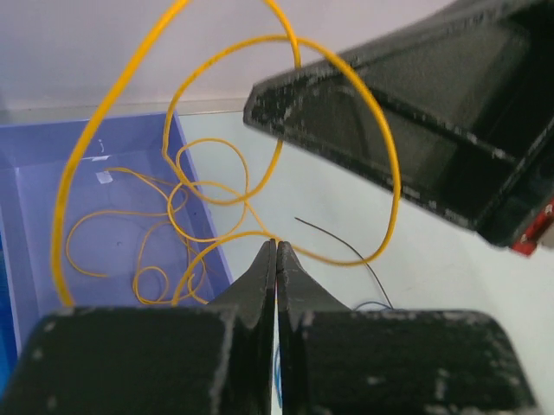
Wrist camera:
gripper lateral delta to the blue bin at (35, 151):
left: 245 millimeters
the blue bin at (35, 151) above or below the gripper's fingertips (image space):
above
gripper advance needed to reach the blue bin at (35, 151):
181 millimeters
